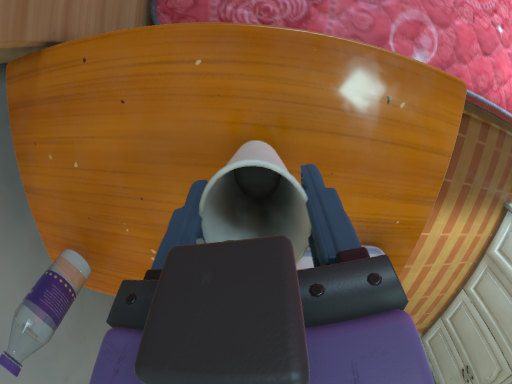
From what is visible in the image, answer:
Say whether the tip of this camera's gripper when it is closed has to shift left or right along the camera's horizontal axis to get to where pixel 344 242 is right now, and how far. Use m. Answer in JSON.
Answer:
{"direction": "right", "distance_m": 0.034}

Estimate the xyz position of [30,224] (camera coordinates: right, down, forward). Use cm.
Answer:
(-51.1, 7.4, 37.9)

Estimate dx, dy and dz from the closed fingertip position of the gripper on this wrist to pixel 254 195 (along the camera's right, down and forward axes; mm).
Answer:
(-1, 4, 52)

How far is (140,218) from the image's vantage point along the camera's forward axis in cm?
27.4

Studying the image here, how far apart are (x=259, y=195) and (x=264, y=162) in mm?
101

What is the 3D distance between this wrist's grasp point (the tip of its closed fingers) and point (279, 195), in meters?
0.04

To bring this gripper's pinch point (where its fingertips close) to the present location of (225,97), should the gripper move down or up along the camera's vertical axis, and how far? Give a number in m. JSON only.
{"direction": "up", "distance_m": 0.086}

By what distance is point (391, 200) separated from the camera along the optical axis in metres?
0.26

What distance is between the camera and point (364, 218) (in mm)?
268

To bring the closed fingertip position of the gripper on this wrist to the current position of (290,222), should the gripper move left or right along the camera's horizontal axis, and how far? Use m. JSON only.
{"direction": "right", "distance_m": 0.023}

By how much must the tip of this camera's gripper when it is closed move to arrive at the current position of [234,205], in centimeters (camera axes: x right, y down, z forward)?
(-1.7, 1.1, 2.6)

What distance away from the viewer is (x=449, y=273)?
135.8 centimetres

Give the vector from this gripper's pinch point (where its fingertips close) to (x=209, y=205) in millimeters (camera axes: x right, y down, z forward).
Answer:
(-26, 9, -23)

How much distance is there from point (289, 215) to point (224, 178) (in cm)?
5.2

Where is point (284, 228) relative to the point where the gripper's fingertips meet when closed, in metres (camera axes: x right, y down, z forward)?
(0.019, 0.026, 0.007)

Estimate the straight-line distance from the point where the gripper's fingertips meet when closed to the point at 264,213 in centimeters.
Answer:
4.0

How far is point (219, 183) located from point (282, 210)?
55mm

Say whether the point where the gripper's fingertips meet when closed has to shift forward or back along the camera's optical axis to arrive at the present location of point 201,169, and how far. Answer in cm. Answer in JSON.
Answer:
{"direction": "forward", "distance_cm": 8.6}

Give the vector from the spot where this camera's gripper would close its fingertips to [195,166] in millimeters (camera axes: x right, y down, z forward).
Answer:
(-62, -25, 85)

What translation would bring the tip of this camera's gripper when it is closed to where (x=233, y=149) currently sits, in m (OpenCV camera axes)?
(-0.022, -0.040, 0.076)
